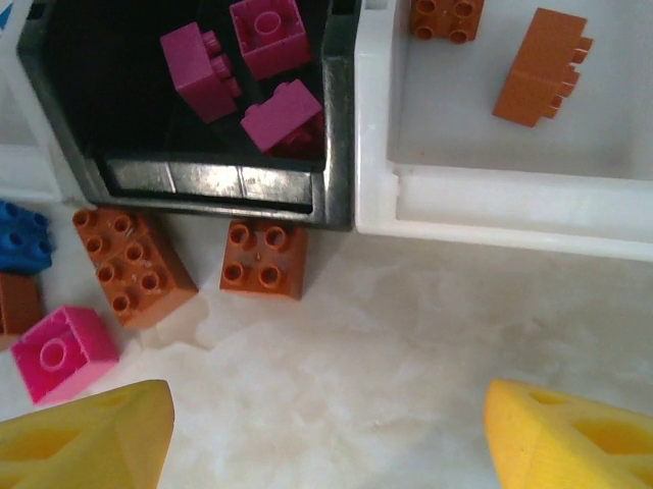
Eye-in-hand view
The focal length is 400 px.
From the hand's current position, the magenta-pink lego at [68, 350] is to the left.
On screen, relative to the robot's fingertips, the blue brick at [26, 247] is higher.
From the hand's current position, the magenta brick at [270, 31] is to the left.
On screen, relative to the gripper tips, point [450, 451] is lower.
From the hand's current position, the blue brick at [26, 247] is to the left.
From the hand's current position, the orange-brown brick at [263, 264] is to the left.
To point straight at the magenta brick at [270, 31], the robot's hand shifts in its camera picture up.
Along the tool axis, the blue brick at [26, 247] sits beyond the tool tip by 11.1 centimeters.
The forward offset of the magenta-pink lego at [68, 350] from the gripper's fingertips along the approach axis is 7.0 centimeters.
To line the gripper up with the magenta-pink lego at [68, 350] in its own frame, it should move 11.4 centimeters to the left and 4.4 centimeters down.
